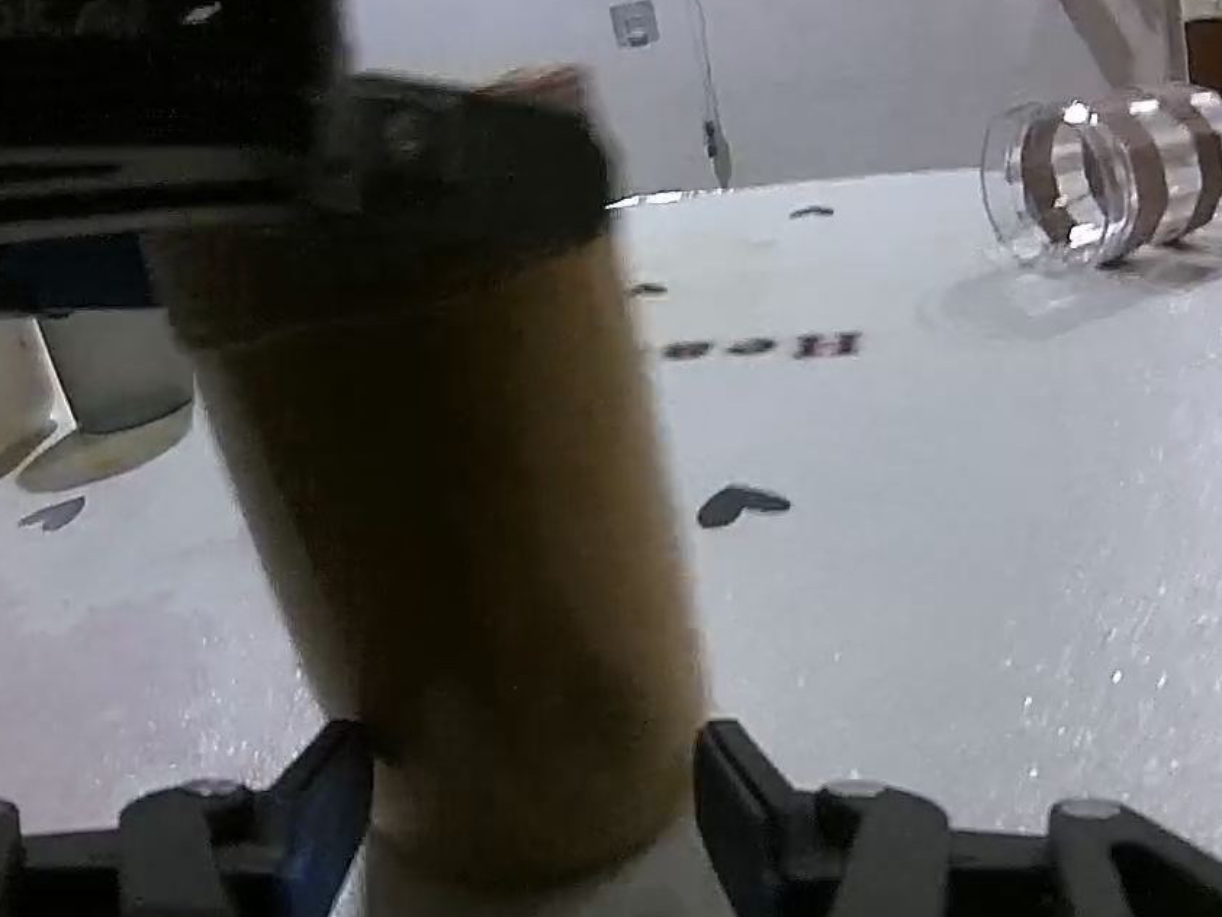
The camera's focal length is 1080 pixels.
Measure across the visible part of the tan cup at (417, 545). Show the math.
Physical size ≈ 5.7 cm
Opposite edges: (270, 581), (665, 486)
Size in the image = √((665 − 270)² + (581 − 486)²) = 406 px
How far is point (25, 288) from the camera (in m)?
0.167
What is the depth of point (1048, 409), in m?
0.300
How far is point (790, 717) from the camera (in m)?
0.196
